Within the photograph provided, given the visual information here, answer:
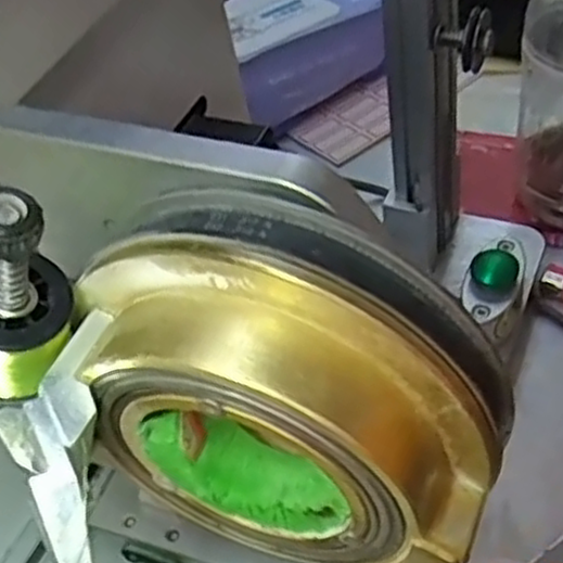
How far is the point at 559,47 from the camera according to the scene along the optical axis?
397 mm

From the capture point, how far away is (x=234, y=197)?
18.8 cm

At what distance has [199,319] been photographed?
0.587 ft

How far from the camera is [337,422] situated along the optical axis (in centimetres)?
16.7

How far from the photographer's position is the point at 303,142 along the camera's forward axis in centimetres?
54.7

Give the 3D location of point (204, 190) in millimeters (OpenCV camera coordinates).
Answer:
(-17, -20, 192)

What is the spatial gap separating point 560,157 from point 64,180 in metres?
0.305

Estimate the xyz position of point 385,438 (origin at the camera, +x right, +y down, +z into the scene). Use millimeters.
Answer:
(24, 36, 174)

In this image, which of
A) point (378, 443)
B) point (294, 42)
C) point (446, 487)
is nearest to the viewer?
point (378, 443)

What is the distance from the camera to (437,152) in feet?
1.240

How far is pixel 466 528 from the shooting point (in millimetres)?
191

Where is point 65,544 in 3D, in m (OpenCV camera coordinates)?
(-0.048, 0.059, 0.179)

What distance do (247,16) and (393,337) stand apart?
1.429ft

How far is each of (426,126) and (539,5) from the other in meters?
0.091

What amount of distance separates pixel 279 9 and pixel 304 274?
43.1 centimetres

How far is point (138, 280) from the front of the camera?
193mm

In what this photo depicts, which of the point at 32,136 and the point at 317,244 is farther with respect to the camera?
the point at 32,136

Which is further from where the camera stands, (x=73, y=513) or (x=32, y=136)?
(x=32, y=136)

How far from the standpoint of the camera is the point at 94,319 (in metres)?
0.209

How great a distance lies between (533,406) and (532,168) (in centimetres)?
14.0

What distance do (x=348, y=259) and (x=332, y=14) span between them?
415 mm

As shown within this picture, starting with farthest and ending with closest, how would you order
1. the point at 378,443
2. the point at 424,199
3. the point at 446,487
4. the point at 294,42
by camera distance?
the point at 294,42 → the point at 424,199 → the point at 446,487 → the point at 378,443

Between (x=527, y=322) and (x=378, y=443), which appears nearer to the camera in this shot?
(x=378, y=443)
